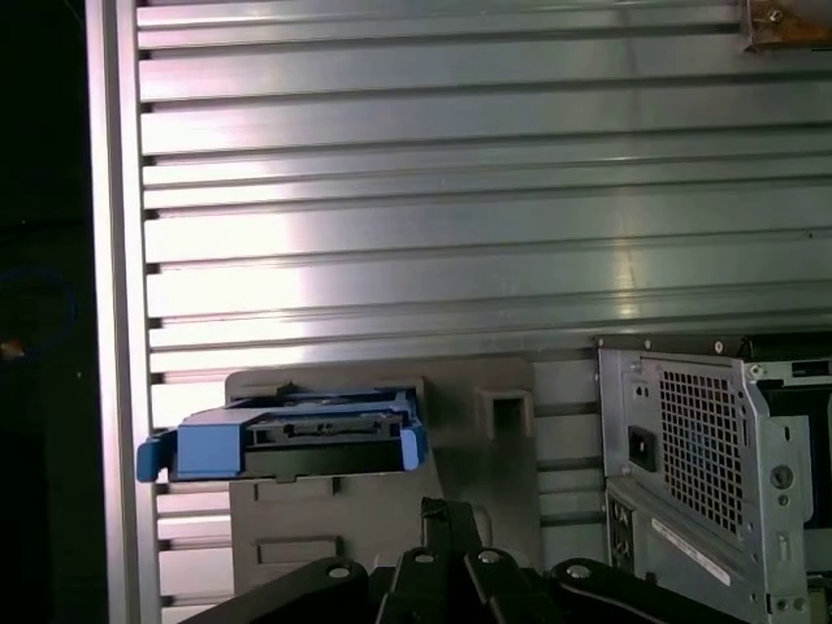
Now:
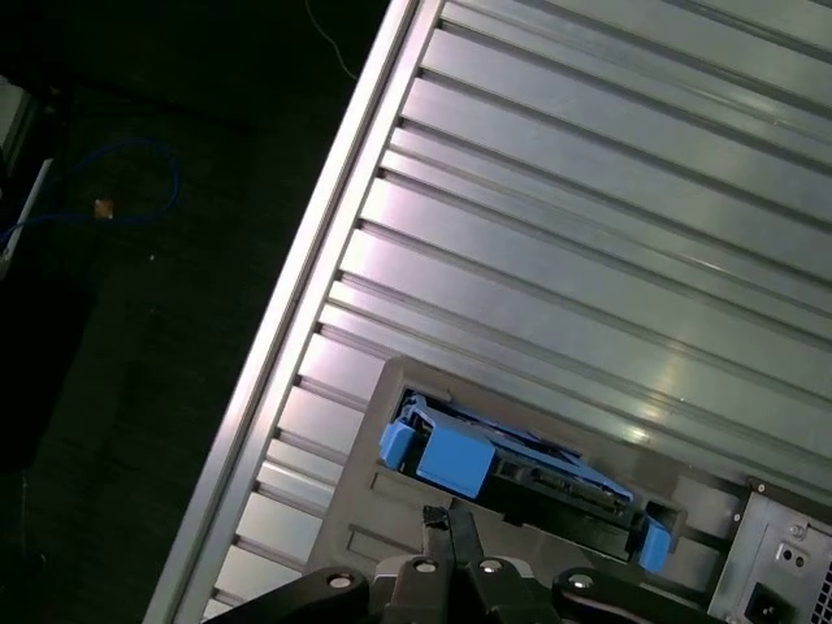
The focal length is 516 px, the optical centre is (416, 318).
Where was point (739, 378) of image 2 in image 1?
[549, 254]
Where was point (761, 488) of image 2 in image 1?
[600, 342]
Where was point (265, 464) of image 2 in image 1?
[161, 521]
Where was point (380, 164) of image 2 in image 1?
[144, 206]
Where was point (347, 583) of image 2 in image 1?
on the gripper
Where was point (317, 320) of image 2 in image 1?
[150, 371]
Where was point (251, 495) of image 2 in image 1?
[160, 555]
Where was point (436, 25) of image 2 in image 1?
[140, 57]
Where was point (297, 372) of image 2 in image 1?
[152, 426]
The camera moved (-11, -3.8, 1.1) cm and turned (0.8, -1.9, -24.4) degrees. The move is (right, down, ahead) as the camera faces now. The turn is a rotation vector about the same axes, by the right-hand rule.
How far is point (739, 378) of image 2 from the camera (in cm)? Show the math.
Same point in image 1: (549, 254)
Lens distortion: small
With the camera's turn undone = (549, 254) rotated by (-0.8, 1.9, 24.4) degrees = (580, 325)
Disparity in x = 580 - 739 = -159 px
Pixels from centre = 580 - 416 = 164 px
Depth = (focal length * move right - pixels from centre * move ahead) / disparity = (516 * (-11) - 164 * 1.1) / (-159) = (-5676 - 180.4) / (-159) = -5856.4 / (-159) = 36.8 cm
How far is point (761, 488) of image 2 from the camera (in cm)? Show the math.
Same point in image 1: (600, 342)
Lens distortion: small
With the camera's turn undone = (600, 342) rotated by (-0.8, 1.9, 24.4) degrees = (591, 428)
Disparity in x = 591 - 761 = -170 px
Pixels from centre = 591 - 416 = 175 px
Depth = (focal length * move right - pixels from centre * move ahead) / disparity = (516 * (-11) - 175 * 1.1) / (-170) = (-5676 - 192.5) / (-170) = -5868.5 / (-170) = 34.5 cm
